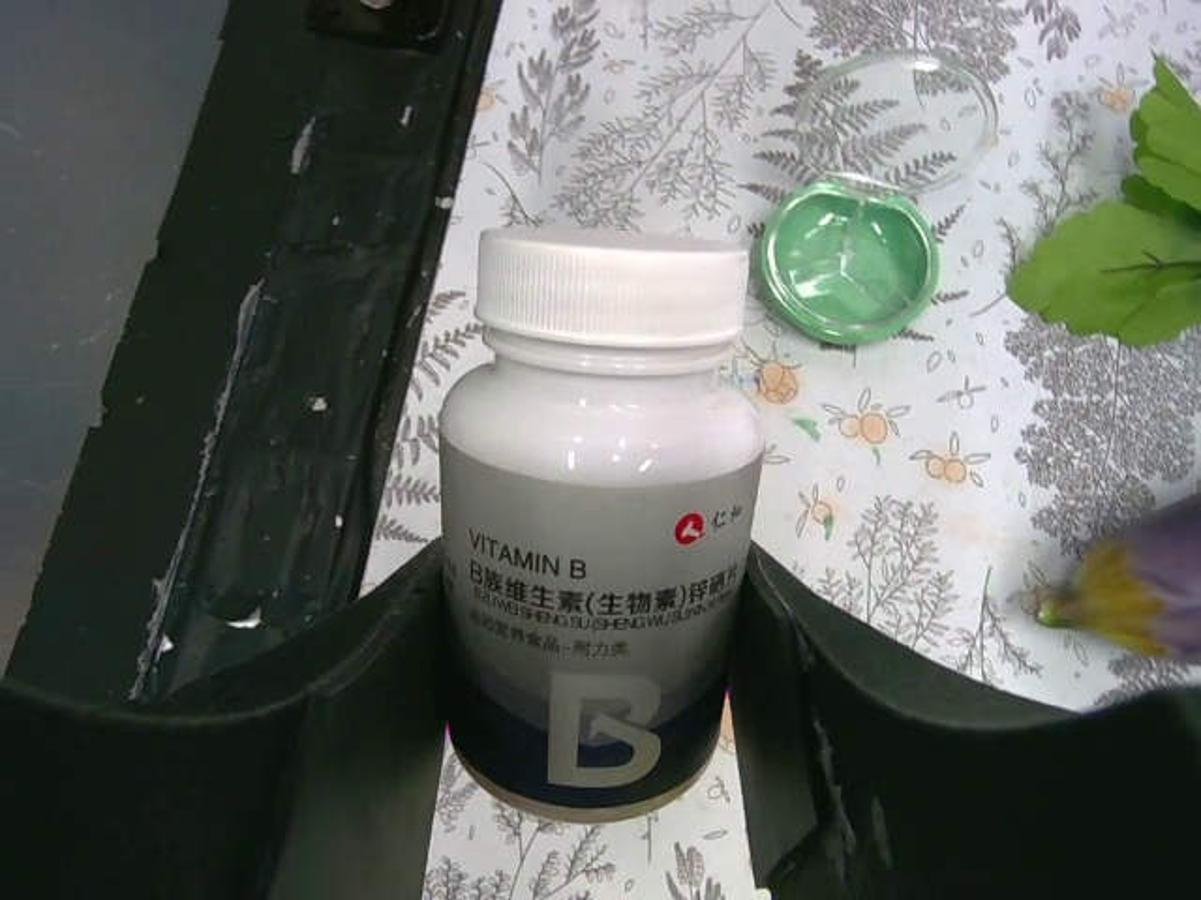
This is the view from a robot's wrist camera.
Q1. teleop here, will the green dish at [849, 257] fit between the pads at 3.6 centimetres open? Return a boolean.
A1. false

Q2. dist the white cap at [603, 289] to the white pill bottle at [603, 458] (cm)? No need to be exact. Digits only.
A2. 2

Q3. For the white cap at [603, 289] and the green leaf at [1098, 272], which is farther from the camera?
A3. green leaf

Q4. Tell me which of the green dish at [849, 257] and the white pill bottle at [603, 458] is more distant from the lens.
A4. green dish

